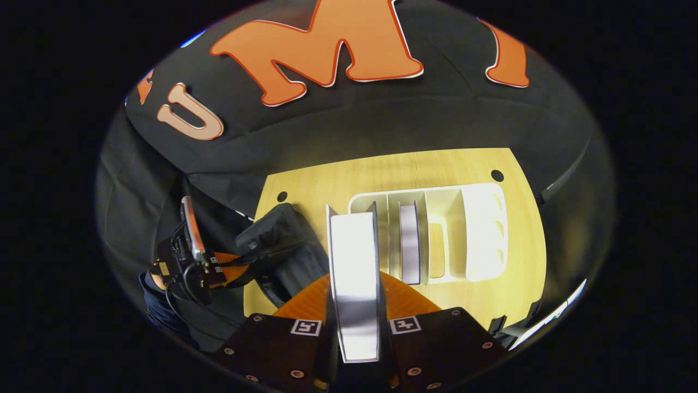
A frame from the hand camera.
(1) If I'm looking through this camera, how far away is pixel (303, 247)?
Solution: 49.1 cm.
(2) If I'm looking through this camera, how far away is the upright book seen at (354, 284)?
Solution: 10.1 cm.
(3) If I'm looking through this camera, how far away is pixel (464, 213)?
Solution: 31.5 cm.
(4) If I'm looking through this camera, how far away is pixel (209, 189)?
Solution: 77.6 cm.
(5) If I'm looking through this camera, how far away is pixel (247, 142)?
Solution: 47.4 cm.
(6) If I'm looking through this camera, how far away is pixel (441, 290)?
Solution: 38.0 cm.
